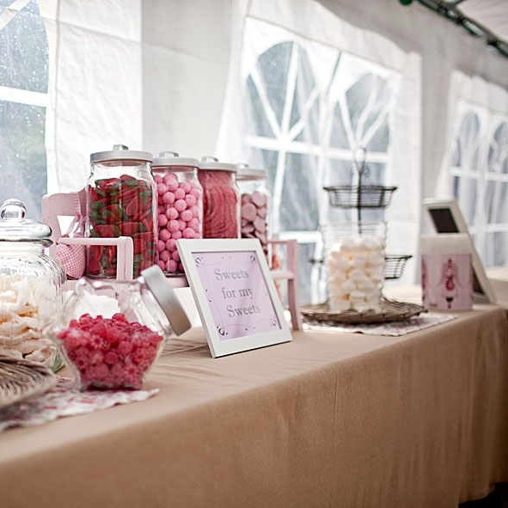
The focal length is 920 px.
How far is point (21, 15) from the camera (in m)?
1.938
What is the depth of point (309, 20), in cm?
290.1
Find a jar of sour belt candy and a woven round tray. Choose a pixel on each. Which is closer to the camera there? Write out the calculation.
Jar of sour belt candy: at (121, 208), depth ≈ 168.6 cm
Woven round tray: at (362, 317), depth ≈ 206.4 cm
Depths: 168.6 < 206.4
Answer: jar of sour belt candy
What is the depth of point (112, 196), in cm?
168.6
